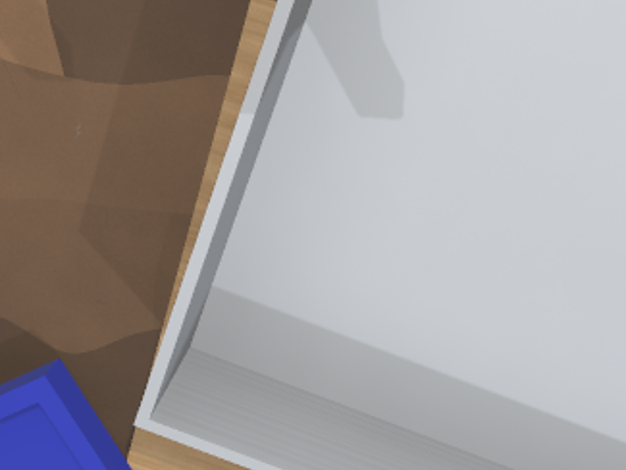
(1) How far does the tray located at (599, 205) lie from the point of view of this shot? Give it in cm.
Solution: About 20.9 centimeters
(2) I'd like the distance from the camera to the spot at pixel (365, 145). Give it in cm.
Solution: About 21.1 centimeters
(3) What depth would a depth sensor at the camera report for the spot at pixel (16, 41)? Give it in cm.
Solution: About 21.8 centimeters
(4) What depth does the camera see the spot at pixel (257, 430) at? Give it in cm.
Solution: About 21.4 centimeters
